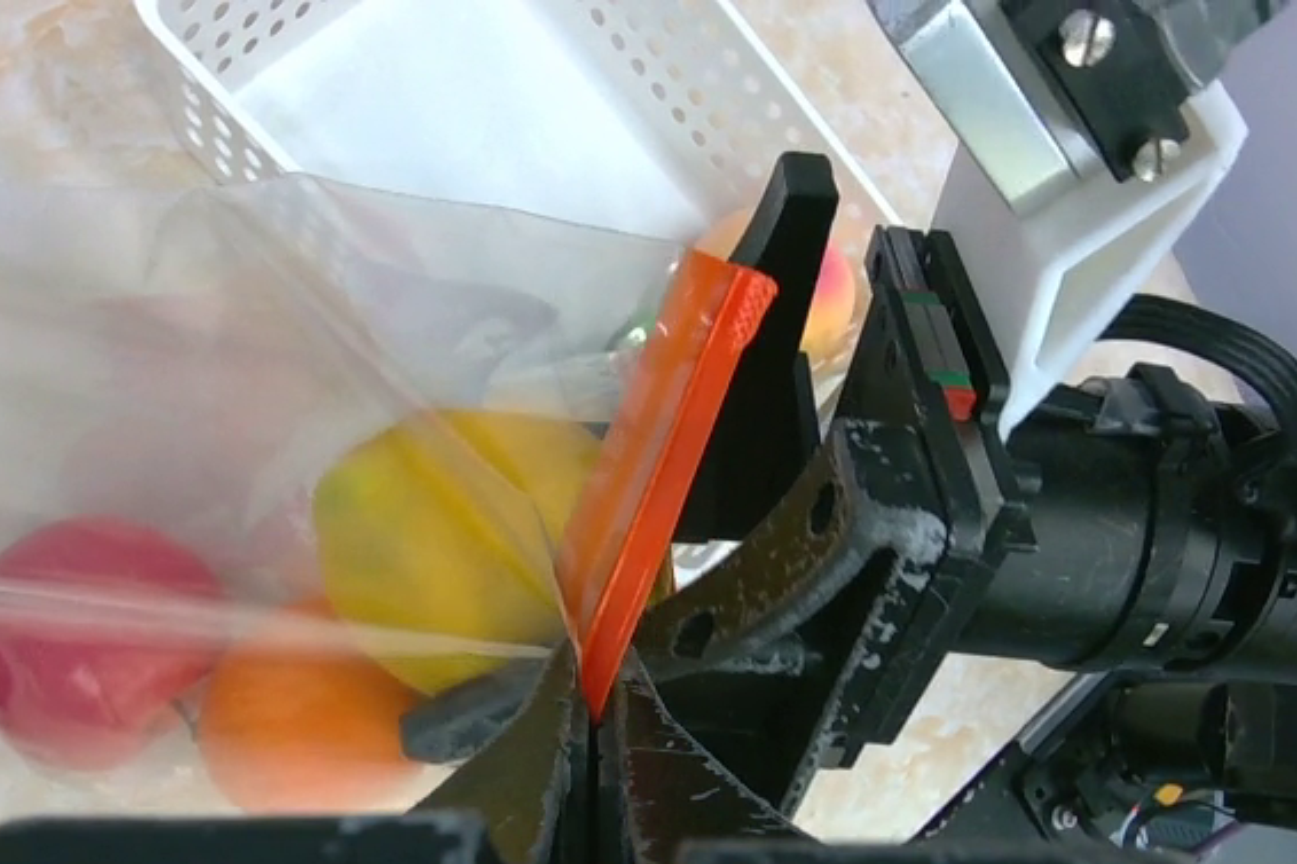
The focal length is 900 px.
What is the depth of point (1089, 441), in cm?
16.3
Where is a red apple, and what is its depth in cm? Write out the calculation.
Location: (74, 677)
Edge pixels: (5, 736), (164, 534)
Size in the image = sqrt((164 - 5)**2 + (736 - 534)**2) = 257 px
True size ~ 8.9 cm
Distance = focal length * true size / size in the image = 900 * 8.9 / 257 = 31.2 cm
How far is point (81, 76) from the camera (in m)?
0.360
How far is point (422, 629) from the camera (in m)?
0.182
